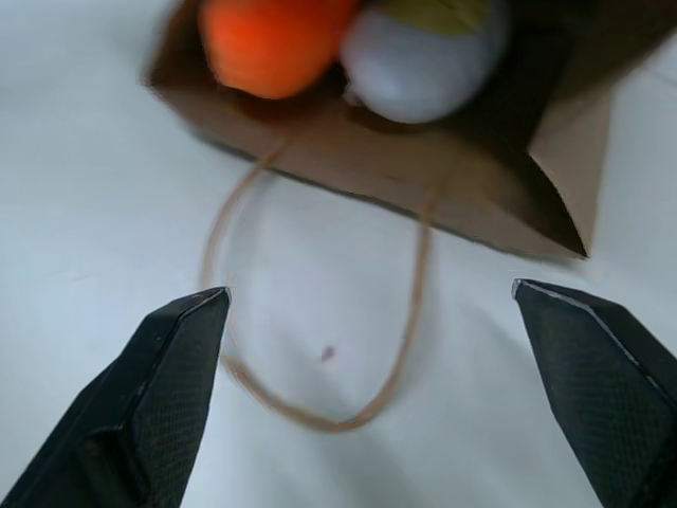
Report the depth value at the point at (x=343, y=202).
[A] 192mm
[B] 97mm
[A] 192mm
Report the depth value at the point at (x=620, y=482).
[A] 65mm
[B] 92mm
[A] 65mm
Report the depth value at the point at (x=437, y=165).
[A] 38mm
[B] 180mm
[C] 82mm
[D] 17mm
[B] 180mm
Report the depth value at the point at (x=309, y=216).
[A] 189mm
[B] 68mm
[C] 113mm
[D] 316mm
[A] 189mm
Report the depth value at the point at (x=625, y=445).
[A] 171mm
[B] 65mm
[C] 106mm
[B] 65mm
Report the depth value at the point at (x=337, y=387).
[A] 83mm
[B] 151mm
[B] 151mm
